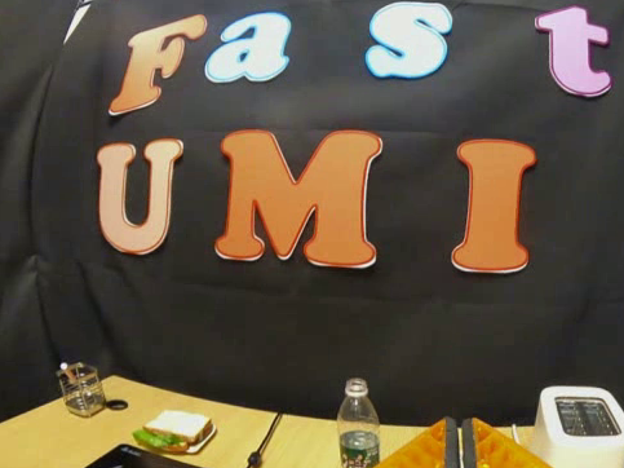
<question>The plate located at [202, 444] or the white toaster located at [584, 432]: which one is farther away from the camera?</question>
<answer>plate</answer>
